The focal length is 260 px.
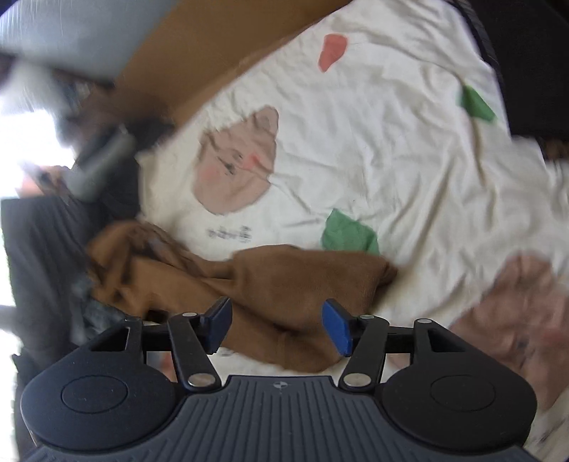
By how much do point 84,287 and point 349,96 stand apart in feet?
2.286

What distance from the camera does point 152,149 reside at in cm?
64.2

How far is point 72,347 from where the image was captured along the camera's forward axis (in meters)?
0.598

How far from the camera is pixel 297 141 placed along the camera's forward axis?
0.348m

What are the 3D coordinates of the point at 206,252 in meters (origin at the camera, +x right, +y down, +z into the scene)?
(-0.125, 0.019, 0.434)

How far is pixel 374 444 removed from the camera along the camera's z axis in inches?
1.43

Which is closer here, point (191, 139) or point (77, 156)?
point (191, 139)

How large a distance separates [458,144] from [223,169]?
1.185ft

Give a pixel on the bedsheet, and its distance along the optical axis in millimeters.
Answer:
[409, 160], 246 millimeters

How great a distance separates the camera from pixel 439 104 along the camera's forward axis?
225 millimetres

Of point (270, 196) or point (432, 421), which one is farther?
point (270, 196)

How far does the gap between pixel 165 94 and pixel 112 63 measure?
19.8 cm

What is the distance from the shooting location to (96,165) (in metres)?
0.590

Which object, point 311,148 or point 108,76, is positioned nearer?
point 311,148

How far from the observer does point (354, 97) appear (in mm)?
297

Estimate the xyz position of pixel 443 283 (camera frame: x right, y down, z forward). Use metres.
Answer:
(0.143, 0.038, 0.203)

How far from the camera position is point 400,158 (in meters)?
0.253

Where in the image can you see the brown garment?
(284,284)

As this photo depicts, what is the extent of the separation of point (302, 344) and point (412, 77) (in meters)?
0.333
